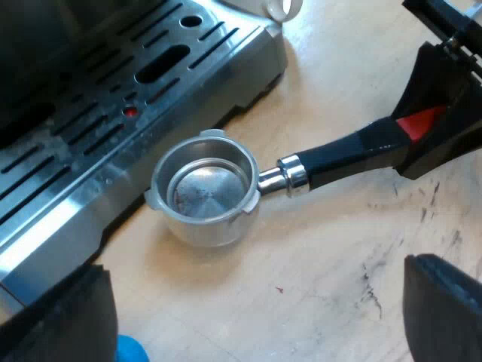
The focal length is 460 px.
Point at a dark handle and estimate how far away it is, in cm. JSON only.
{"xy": [379, 146], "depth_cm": 28.5}
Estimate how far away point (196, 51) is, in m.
0.373
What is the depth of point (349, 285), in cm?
31.2
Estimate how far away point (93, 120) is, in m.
0.328
